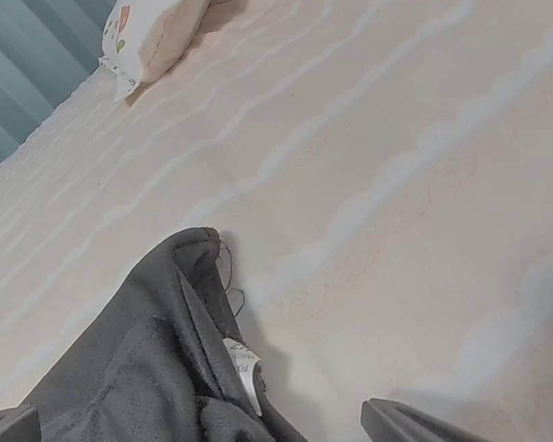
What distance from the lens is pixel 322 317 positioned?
13.5 centimetres

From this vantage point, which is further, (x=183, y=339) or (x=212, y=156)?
(x=212, y=156)

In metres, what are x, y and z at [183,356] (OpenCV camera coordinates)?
(-0.031, 0.047, 0.114)

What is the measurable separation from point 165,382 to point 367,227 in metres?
0.101

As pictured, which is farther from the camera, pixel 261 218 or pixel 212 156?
pixel 212 156

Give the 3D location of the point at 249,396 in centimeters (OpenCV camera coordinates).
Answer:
(-0.7, 5.3, 10.2)

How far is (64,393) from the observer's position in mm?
134

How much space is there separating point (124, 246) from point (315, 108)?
16.0cm

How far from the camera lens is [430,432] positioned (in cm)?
7.3

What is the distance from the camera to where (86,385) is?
5.21 inches

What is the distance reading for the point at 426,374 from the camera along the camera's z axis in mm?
106

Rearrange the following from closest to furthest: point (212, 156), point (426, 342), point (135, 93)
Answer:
point (426, 342), point (212, 156), point (135, 93)

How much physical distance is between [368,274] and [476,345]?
0.047 metres

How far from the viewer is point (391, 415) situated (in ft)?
0.275

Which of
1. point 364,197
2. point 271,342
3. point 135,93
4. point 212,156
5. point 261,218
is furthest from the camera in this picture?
point 135,93

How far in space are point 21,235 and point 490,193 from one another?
1.518ft

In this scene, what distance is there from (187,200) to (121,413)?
0.149 meters

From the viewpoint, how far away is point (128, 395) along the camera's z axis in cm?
10.7

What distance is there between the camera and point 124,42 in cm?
48.5

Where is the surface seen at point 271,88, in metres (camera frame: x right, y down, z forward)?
(-0.002, -0.108, 0.283)

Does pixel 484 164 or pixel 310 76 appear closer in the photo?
pixel 484 164

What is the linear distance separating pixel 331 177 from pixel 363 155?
0.020 metres

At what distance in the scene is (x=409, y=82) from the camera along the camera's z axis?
7.99 inches
